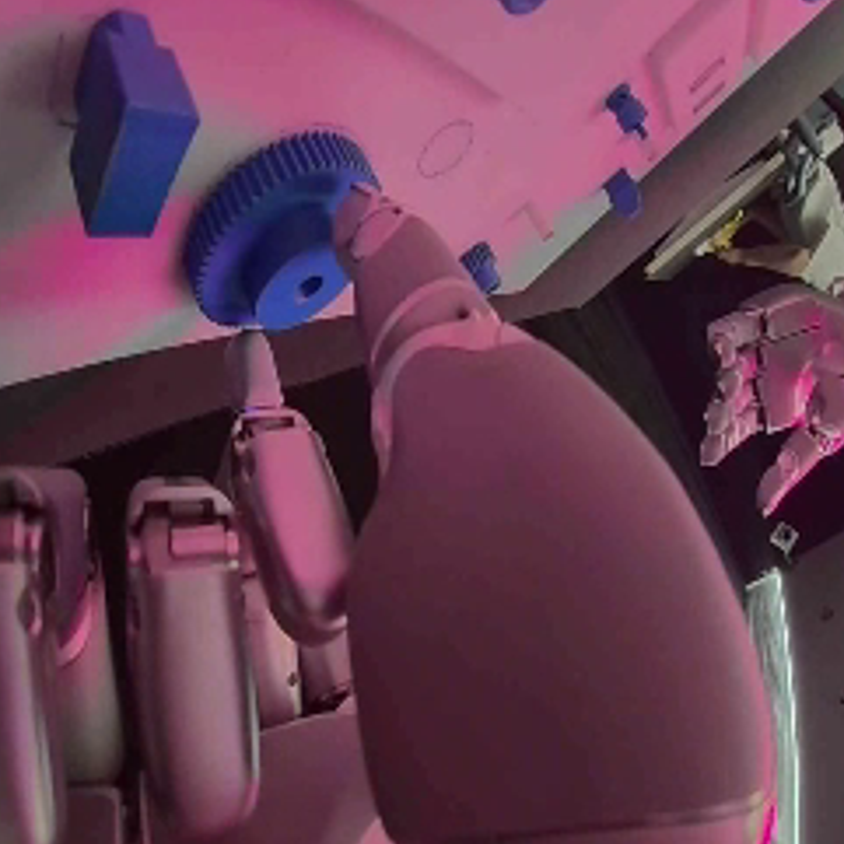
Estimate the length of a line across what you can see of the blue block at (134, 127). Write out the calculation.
Physical size ≈ 3.2 cm
Edges: (129, 234), (141, 14)
Size in the image = sqrt((141 - 129)^2 + (234 - 14)^2) = 220 px
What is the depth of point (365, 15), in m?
0.090
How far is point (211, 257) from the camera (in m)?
0.114
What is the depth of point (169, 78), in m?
0.062
